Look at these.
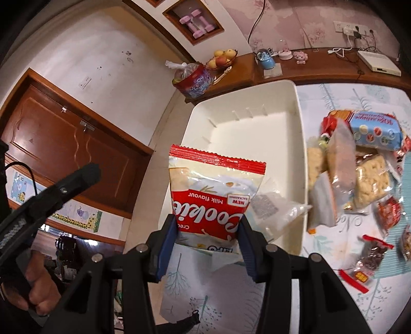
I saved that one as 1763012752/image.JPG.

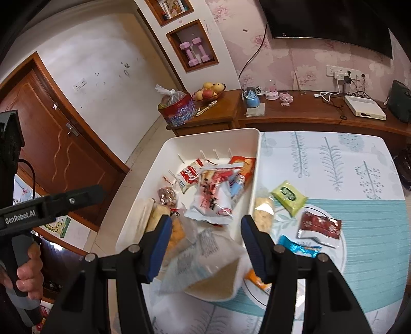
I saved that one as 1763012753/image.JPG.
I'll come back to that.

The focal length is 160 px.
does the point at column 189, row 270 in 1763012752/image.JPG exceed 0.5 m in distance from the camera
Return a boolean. false
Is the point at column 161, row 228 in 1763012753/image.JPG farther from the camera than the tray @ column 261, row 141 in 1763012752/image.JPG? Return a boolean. false
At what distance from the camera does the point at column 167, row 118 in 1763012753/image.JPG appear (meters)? ~0.95 m
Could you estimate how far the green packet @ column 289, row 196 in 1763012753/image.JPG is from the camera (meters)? ~0.26 m
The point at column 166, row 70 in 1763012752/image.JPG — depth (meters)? ~2.02 m
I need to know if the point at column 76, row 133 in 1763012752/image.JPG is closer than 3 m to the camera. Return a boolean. true
